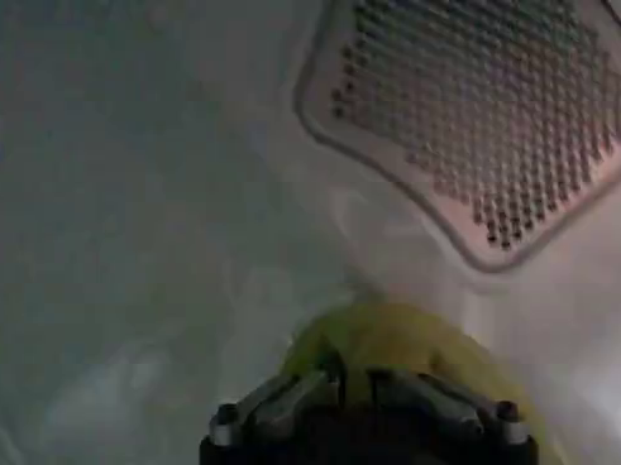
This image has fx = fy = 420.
Prompt: Depth estimate for the perforated vent plate at 492,115, please.
Response: About 14.8cm.

Prompt: Are the camera and the spot at 338,248 more than 6.6cm apart? Answer yes or no.
Response: Yes.

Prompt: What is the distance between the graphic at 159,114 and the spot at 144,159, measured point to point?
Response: Graphic not visible.

